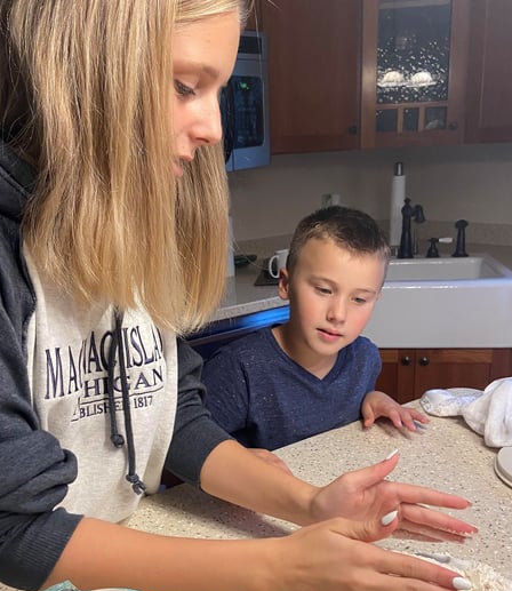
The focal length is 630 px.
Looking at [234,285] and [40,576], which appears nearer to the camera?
[40,576]

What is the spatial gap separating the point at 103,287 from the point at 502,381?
2.30ft

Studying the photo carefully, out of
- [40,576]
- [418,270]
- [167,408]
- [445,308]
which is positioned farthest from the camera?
[418,270]

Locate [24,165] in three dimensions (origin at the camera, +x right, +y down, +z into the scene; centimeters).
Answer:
(-22, -12, 59)

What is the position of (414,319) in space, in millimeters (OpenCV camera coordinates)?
(535, 82, 2135)

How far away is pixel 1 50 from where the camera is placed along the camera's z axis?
2.00 feet

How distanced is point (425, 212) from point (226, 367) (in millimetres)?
1894

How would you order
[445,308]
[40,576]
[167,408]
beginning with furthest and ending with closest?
[445,308] → [167,408] → [40,576]

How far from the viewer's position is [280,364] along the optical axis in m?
1.31

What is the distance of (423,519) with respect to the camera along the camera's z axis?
0.66 meters

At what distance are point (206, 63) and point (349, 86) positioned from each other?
6.23ft

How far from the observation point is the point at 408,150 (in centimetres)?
288

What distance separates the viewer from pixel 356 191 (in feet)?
9.84

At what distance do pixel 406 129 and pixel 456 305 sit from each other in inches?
29.7

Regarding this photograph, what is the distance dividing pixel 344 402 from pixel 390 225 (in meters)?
1.59

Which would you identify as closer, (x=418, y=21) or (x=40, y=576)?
(x=40, y=576)

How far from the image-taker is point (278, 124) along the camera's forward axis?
2.46 metres

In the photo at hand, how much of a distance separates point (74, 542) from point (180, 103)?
43 centimetres

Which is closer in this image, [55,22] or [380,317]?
[55,22]

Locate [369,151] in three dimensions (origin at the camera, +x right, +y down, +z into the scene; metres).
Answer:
(0.52, -0.66, 2.93)

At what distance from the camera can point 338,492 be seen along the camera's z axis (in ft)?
2.27

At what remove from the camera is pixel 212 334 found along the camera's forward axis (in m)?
1.99

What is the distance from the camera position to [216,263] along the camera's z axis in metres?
0.86
